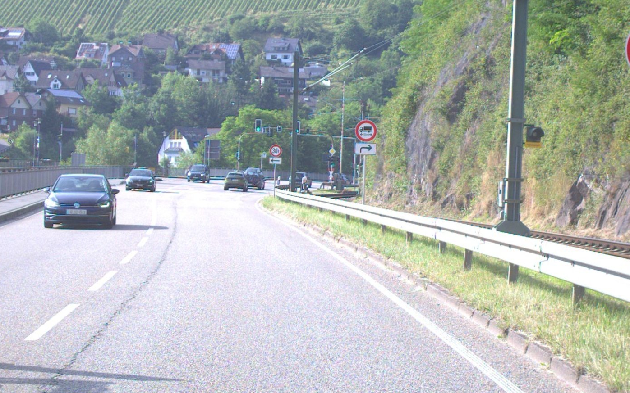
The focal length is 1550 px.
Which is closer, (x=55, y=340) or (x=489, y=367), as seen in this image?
(x=489, y=367)

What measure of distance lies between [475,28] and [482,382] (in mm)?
66944

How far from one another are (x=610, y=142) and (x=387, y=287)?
1153 inches

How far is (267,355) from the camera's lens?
1286 cm

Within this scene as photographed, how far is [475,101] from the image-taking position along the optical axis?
7054 cm

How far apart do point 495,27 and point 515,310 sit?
55949 millimetres

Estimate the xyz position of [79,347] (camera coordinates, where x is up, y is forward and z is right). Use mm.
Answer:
(-1293, 13320, -2029)

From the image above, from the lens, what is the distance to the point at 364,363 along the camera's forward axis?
12.3m

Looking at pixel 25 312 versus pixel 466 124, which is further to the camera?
pixel 466 124

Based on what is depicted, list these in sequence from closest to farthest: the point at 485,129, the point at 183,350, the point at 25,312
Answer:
the point at 183,350 < the point at 25,312 < the point at 485,129

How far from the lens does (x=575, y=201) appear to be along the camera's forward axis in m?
50.7

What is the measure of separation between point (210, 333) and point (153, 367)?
2611 mm

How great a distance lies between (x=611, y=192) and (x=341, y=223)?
41.1ft

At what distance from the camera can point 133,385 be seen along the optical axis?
11.0 meters

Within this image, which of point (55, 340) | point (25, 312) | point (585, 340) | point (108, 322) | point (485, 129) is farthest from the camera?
point (485, 129)

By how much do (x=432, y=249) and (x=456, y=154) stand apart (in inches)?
1873

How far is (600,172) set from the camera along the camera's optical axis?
161 ft

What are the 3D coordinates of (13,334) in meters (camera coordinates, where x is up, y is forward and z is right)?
(-1.28, 14.40, -2.81)

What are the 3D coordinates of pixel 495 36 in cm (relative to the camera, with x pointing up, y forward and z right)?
(717, 6953, 812)

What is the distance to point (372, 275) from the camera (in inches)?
897

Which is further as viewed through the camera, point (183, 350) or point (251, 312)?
point (251, 312)

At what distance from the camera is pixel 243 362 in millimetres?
12330

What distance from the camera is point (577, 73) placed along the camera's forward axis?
55.2 metres
